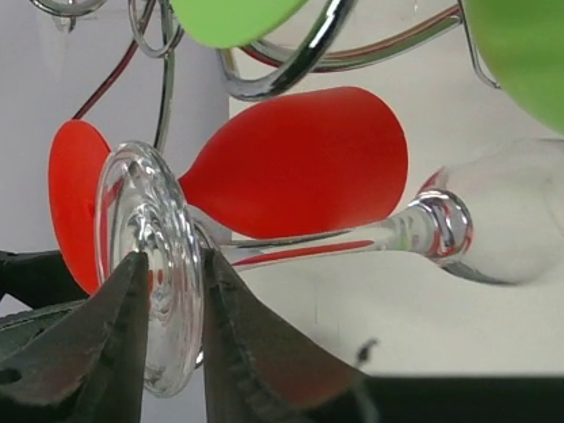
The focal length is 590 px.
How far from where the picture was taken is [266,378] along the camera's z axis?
0.071 m

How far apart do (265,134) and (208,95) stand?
1.998 ft

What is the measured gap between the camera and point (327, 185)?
0.294 meters

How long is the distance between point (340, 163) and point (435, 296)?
0.935 feet

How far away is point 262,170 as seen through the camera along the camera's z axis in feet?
0.913

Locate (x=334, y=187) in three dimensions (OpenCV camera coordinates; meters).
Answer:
(0.024, -0.012, 0.296)

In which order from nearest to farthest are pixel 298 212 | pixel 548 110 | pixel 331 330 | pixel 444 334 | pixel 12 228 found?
pixel 548 110 < pixel 298 212 < pixel 444 334 < pixel 331 330 < pixel 12 228

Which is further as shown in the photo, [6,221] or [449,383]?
[6,221]

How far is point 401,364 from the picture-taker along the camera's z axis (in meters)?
0.587

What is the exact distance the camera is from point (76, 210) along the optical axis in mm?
246

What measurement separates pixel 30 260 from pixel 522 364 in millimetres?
373

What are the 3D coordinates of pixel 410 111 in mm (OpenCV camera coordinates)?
(113, -91, 553)

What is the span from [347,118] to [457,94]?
23.8 centimetres

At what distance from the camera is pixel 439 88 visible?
52.1cm

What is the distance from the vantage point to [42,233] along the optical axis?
752 mm

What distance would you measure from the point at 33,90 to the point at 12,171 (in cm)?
11.2

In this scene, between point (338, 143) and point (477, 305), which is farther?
point (477, 305)

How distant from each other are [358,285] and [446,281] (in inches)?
4.64

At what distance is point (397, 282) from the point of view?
583 mm

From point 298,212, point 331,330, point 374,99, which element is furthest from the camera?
point 331,330

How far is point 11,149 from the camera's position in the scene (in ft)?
2.363

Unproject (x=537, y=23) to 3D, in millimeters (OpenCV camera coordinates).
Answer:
(54, -41, 135)

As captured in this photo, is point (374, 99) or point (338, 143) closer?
point (338, 143)
